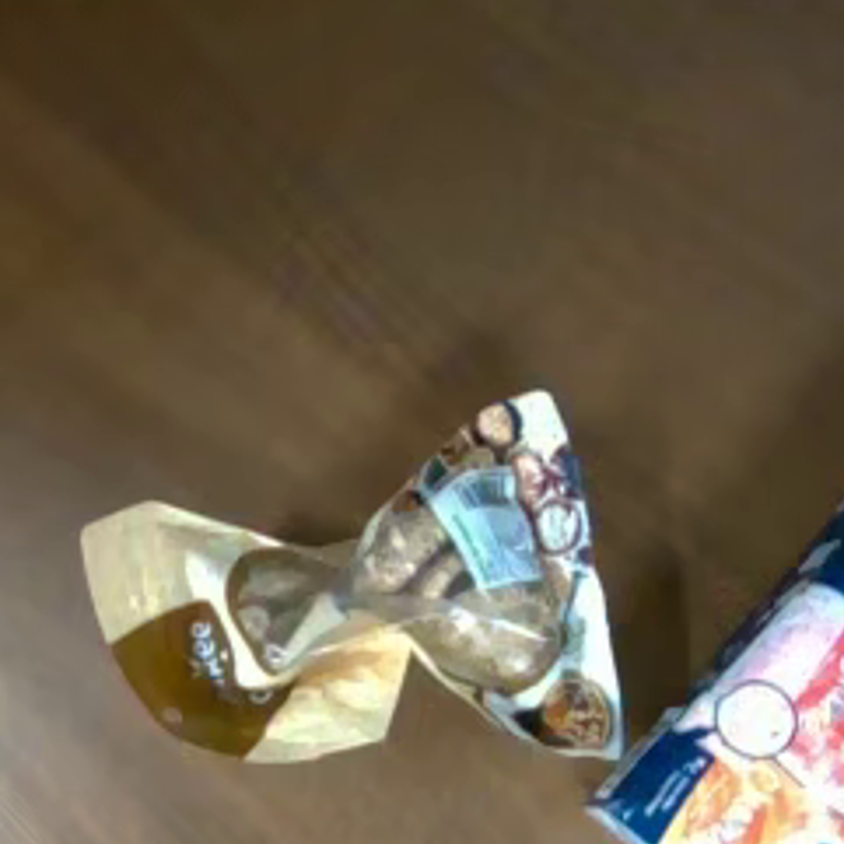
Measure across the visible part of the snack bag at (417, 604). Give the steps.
Physical size ≈ 18.7 cm
Endpoints: (119, 664), (593, 570)
Size in pixels = √((593 - 119)² + (664 - 570)²) = 483 px
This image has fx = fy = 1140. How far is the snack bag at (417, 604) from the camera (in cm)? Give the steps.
Distance from the camera = focal length × physical size / size in pixels = 1140 × 18.7 / 483 = 44.1 cm
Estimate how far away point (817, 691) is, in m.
0.398
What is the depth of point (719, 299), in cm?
49.6
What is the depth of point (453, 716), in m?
0.473
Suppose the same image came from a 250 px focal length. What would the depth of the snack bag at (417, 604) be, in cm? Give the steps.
Distance from the camera = focal length × physical size / size in pixels = 250 × 18.7 / 483 = 9.7 cm
